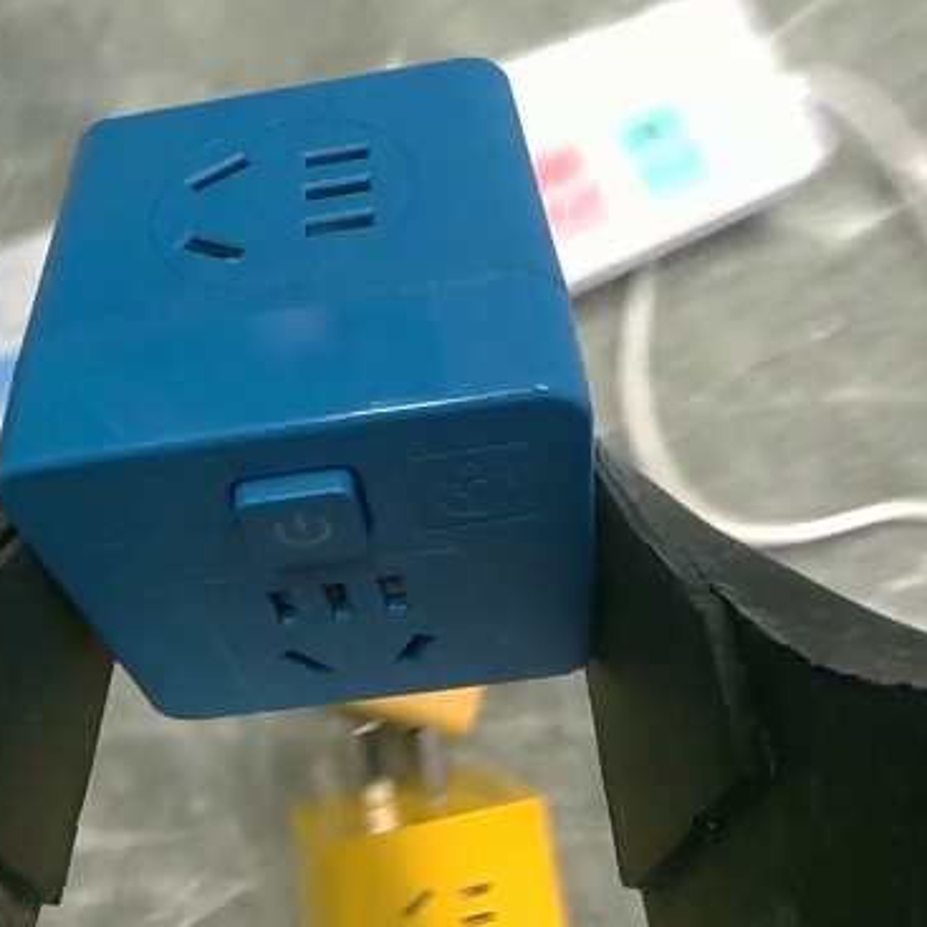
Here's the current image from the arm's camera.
Question: If I poke the left side of the white power strip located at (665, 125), as seen in the image, does it move closer to the blue cube plug? Format: JSON
Answer: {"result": "no"}

Question: If the blue cube plug should be pushed toward the white power strip, do the fingers go on its left or right side in the camera image? Format: JSON
Answer: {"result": "left"}

Question: Would the blue cube plug lead if the white power strip and the blue cube plug got reeled in toward the camera together? Format: JSON
Answer: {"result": "yes"}

